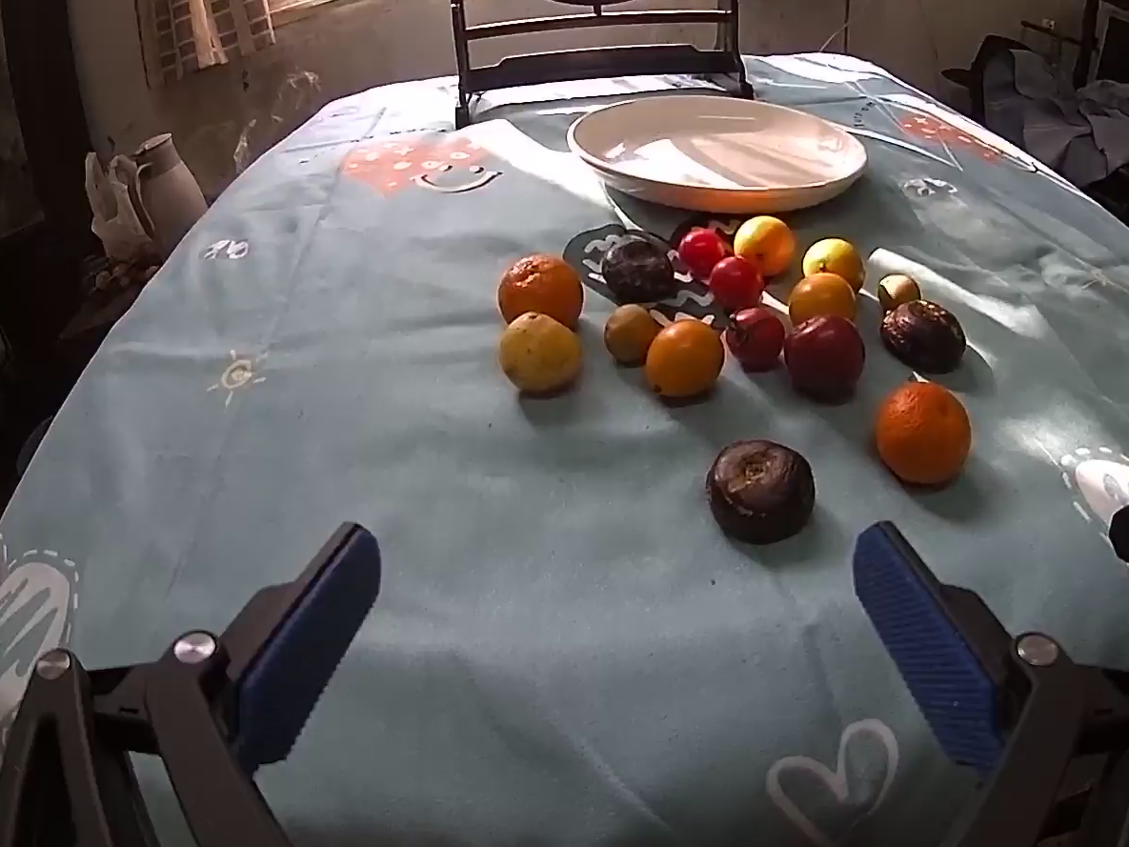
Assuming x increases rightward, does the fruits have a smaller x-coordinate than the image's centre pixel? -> no
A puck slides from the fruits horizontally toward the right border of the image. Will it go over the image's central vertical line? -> no
